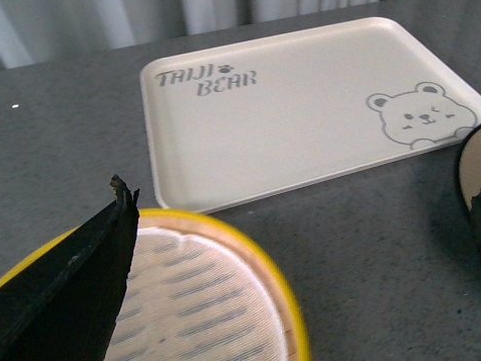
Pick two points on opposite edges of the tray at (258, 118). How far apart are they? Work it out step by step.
True span ~ 38.6 cm
Edge pixels: (148, 142), (461, 80)
Span in the image = sqrt((461 - 148)**2 + (142 - 80)**2) = 319 px
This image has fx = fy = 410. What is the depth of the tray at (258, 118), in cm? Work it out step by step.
Depth = focal length * true span / span in the image = 410 * 38.6 / 319 = 49.6 cm
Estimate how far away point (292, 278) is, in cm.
33.4
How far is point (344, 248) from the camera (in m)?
0.353
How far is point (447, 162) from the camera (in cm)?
42.0
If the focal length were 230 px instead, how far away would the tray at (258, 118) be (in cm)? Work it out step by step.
Depth = focal length * true span / span in the image = 230 * 38.6 / 319 = 27.8 cm
